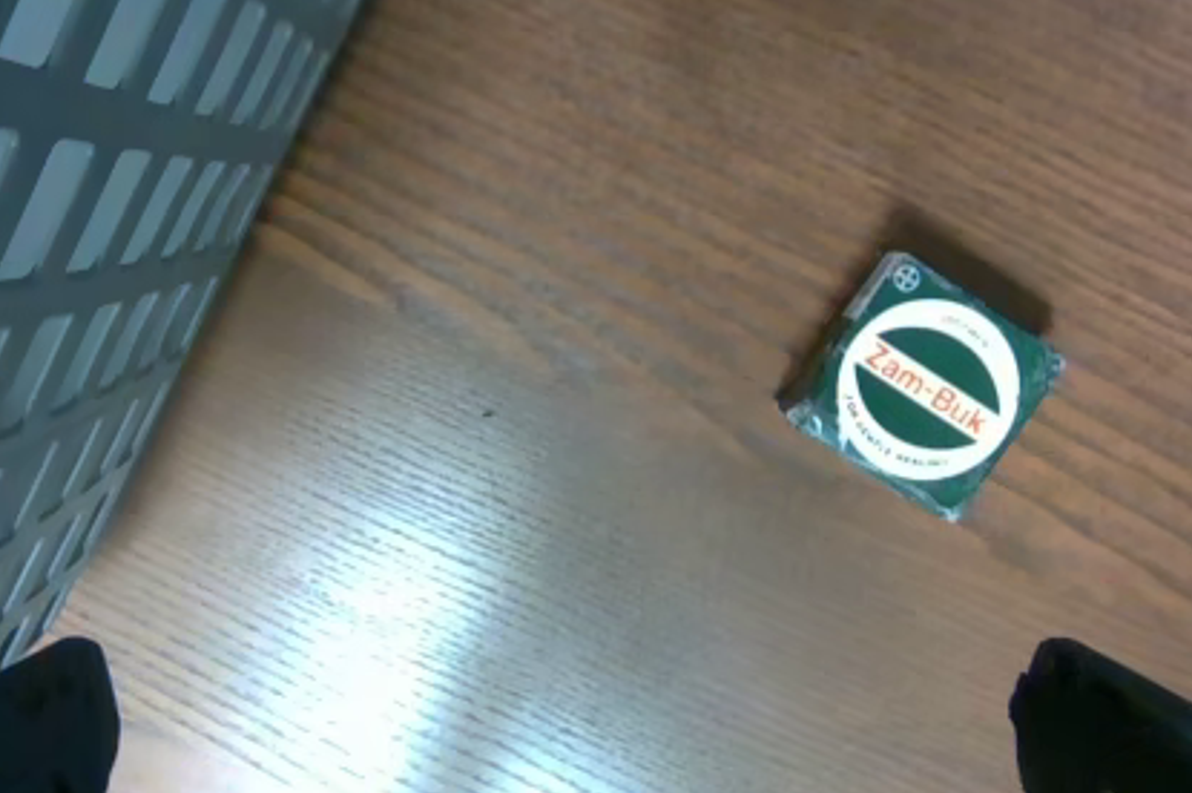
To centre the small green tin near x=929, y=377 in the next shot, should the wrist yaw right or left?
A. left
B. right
B.
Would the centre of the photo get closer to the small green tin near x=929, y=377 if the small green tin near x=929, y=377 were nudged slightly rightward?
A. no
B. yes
A.
